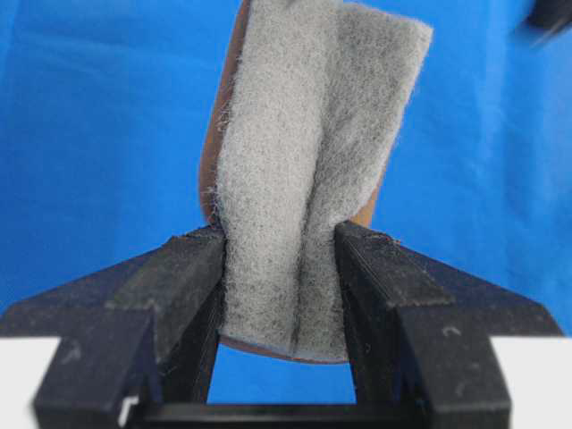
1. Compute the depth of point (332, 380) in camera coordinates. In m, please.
It's about 0.291 m away.
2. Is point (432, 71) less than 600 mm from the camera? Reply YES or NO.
YES
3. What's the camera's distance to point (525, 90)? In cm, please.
It's roughly 32.2 cm from the lens.
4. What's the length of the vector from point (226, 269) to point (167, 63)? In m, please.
Roughly 0.216 m.
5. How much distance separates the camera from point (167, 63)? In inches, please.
Approximately 12.5 in.
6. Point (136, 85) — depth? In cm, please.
31.6 cm or so.
